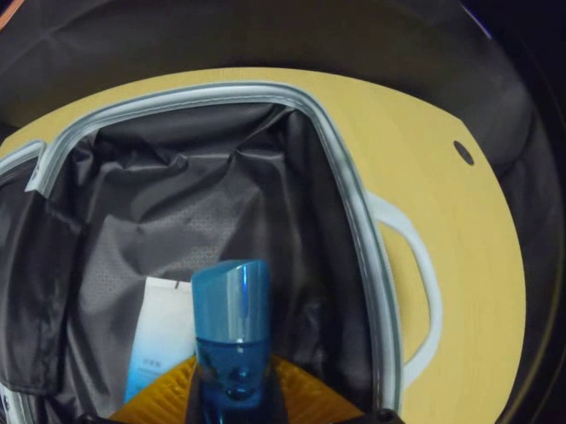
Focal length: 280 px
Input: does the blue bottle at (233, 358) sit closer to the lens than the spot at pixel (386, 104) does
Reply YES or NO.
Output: YES.
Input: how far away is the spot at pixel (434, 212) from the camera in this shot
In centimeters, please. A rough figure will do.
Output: 32 centimeters.
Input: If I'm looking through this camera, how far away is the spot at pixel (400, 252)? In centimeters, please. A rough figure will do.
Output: 28 centimeters.
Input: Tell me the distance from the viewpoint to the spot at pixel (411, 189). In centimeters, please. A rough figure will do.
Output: 33 centimeters.
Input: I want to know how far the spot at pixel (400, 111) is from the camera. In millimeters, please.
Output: 431 millimeters.
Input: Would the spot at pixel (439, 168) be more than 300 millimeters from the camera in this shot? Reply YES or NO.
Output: YES.
